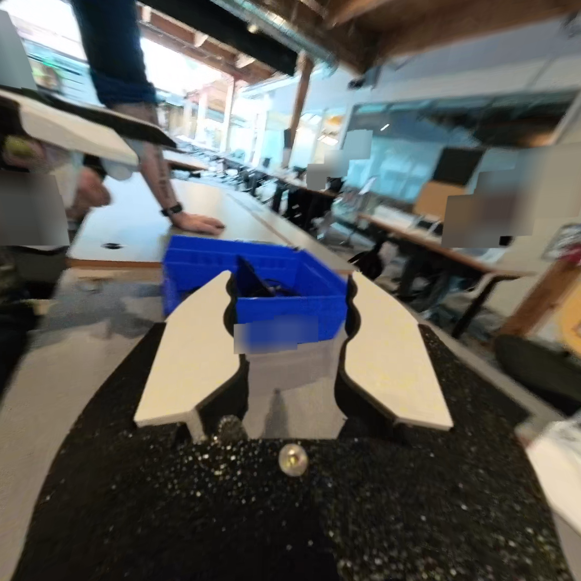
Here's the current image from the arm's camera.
How far into the scene is the spot at pixel (0, 267), counting from the camera?
(A) 77.6 centimetres
(B) 129.7 centimetres
(C) 27.8 centimetres
(D) 46.5 centimetres
(D)
Work out how far the spot at pixel (339, 2) is from the camera's viewpoint.
(A) 193.0 centimetres
(B) 366.7 centimetres
(C) 101.6 centimetres
(D) 53.4 centimetres
(B)
How far back from the lens is the spot at pixel (301, 267)?
(A) 98.4 centimetres
(B) 173.2 centimetres
(C) 55.9 centimetres
(C)
Need depth of the spot at pixel (404, 431) from the camera.
(A) 3.6 centimetres
(B) 2.2 centimetres
(C) 6.0 centimetres
(D) 1.3 centimetres
(C)
Figure out whether the spot at pixel (525, 32) or the spot at pixel (317, 54) is nearer the camera.
(A) the spot at pixel (317, 54)
(B) the spot at pixel (525, 32)
(B)
